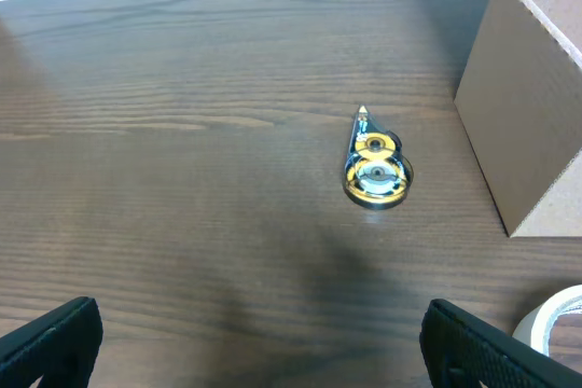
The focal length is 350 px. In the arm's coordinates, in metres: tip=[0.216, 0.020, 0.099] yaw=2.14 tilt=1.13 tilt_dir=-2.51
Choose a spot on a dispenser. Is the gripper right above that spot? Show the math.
Dispenser: pixel (375, 171)
Spot straight below the gripper: below the image
Gap right in the image ≈ 0.071 m
Gap up in the image ≈ 0.133 m
Image right, in the arm's axes = (cos(yaw), sin(yaw)) = (cos(2.14), sin(2.14)) = (-0.539, 0.842)
Image up, in the arm's axes = (-sin(yaw), cos(yaw)) = (-0.842, -0.539)
Move = gap right * image right + gap up * image up = 0.071 * (-0.539, 0.842) + 0.133 * (-0.842, -0.539) = (-0.150, -0.012) m
Target = tip + move = (0.216, 0.020) + (-0.150, -0.012) = (0.066, 0.008) m
Distance to move = sqrt((-0.150)^2 + (-0.012)^2) = 0.150 m
Lined up (within 0.02 m)? 0.150 >= 0.02, so no
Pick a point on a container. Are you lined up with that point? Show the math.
Container: pixel (535, 119)
Spot straight below the gripper: below the image
Gap right in the image ≈ 0.140 m
Gap up in the image ≈ 0.110 m
Image right, in the arm's axes = (cos(yaw), sin(yaw)) = (cos(2.14), sin(2.14)) = (-0.539, 0.842)
Image up, in the arm's axes = (-sin(yaw), cos(yaw)) = (-0.842, -0.539)
Move = gap right * image right + gap up * image up = 0.140 * (-0.539, 0.842) + 0.110 * (-0.842, -0.539) = (-0.168, 0.059) m
Target = tip + move = (0.216, 0.020) + (-0.168, 0.059) = (0.048, 0.079) m
Distance to move = sqrt((-0.168)^2 + 0.059^2) = 0.178 m
Lined up (within 0.02 m)? 0.178 >= 0.02, so no
